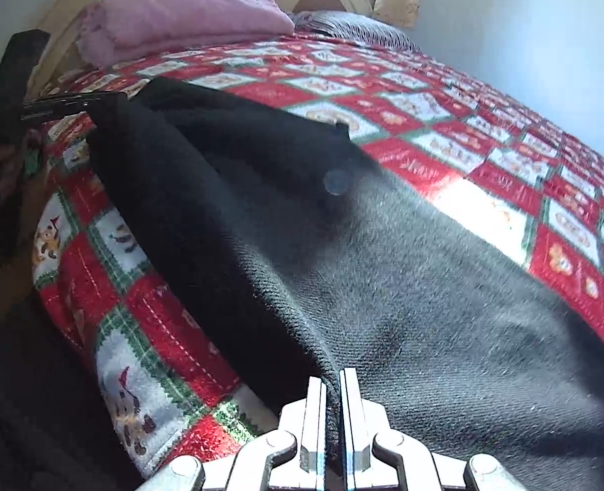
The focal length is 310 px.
Okay, how far behind the surface at (124, 309) does the surface at (270, 180) sit (centimetres)?
5.0 cm

Okay, how far behind the surface at (441, 481) does the surface at (348, 177) sit (centimetres)?
15.0 cm

Is the distance from the camera to the surface at (345, 373) greater than the distance to the surface at (525, 287)? (Y/N)
N

The surface at (530, 400) is how far from the camera (centimetres)?
10.5 cm

Straight-line distance, the surface at (124, 309) to the surface at (530, 400) (centimetres)?
22.6 cm

